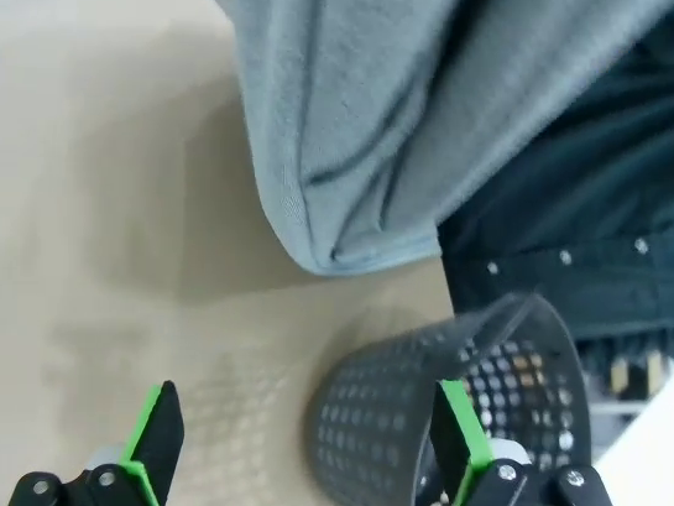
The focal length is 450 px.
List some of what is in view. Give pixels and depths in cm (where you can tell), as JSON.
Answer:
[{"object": "hanging pants", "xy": [414, 84]}, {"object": "basket", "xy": [379, 418], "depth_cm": 32.1}]

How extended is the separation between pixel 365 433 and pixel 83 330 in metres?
0.257

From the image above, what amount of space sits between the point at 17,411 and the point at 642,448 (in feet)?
4.420

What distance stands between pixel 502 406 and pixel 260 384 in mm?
260

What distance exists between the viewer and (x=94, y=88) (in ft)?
1.279

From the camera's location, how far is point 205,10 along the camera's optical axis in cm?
47.7

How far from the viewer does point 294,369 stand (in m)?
0.448

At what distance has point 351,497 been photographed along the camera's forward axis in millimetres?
341

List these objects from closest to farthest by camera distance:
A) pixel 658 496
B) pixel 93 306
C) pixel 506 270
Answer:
pixel 93 306 → pixel 506 270 → pixel 658 496

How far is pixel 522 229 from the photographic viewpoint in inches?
20.29

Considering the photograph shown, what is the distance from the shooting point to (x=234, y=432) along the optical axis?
40.1 cm

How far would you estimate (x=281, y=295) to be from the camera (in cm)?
45.7

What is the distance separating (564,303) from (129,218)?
49.4 cm

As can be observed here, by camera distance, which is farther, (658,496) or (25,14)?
(658,496)

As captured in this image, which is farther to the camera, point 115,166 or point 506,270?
point 506,270

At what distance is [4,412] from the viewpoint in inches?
11.49

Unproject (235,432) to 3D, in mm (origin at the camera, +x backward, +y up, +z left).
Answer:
(-401, -173, 97)

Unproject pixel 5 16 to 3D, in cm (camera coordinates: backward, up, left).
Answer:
(-34.2, 26.3, 35.5)
